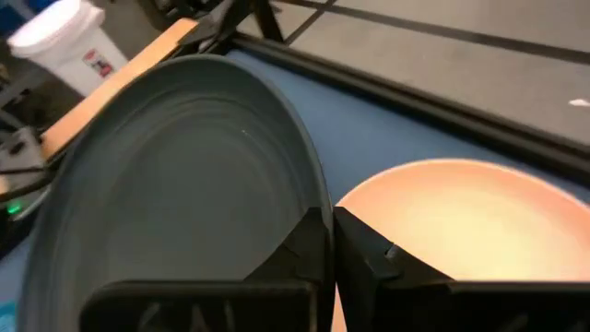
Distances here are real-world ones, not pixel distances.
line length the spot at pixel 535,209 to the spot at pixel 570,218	0.016 m
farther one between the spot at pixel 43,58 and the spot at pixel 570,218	the spot at pixel 43,58
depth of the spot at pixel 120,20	2.701 m
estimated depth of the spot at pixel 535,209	0.181 m
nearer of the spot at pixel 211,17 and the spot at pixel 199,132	the spot at pixel 199,132
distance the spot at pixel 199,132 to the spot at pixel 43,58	2.009 m
